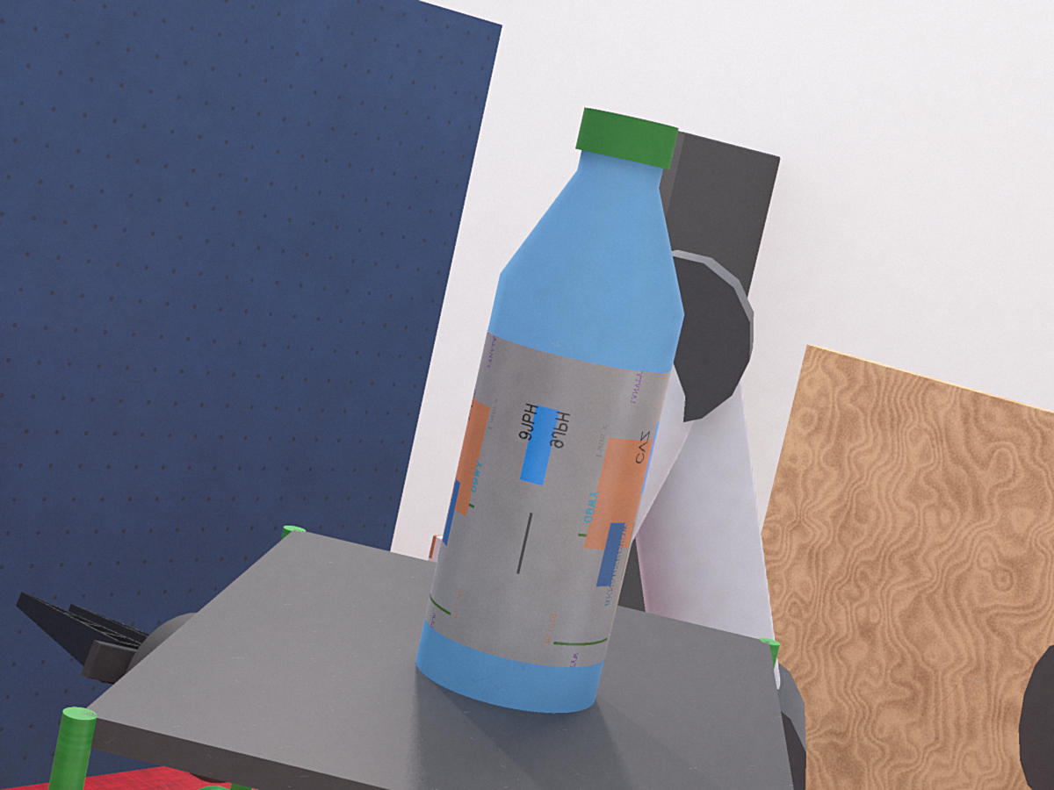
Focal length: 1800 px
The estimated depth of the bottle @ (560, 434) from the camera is 0.54 m.
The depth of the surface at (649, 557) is 0.94 m.
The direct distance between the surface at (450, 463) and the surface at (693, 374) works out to 3.62 m.
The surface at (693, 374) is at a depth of 0.91 m.
